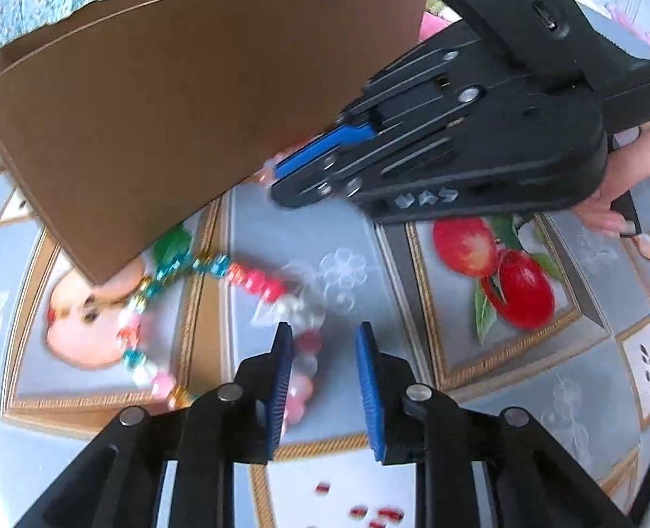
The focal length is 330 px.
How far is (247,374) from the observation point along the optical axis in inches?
3.54

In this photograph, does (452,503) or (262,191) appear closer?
(452,503)

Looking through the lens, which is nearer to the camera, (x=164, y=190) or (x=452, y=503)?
(x=452, y=503)

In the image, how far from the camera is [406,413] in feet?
0.251

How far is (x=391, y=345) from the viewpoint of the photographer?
146 millimetres

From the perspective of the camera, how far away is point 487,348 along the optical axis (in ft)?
0.476

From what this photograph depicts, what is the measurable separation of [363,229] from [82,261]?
6.11 inches

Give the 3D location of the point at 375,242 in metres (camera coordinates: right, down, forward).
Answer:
(0.028, -0.012, 0.176)

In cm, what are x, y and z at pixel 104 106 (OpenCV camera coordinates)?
(-8.8, -6.2, 9.7)

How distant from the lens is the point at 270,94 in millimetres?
166

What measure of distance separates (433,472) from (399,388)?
0.113ft

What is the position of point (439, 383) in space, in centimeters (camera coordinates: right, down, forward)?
(5.2, 5.5, 13.6)

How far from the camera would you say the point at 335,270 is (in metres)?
0.167

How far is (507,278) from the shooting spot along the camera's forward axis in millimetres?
166

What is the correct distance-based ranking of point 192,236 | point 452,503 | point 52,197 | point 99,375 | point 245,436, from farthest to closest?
point 192,236 > point 99,375 > point 52,197 > point 245,436 > point 452,503

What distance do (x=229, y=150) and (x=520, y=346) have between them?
19.3 cm

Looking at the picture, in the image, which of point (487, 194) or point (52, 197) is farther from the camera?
point (52, 197)

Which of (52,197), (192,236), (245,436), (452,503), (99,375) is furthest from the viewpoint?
(192,236)

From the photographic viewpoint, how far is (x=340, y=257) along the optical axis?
0.171 meters

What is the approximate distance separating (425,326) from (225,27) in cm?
17.0

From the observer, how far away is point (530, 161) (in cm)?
5.8

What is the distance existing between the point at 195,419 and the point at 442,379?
11.1 cm

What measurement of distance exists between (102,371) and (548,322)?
242 millimetres
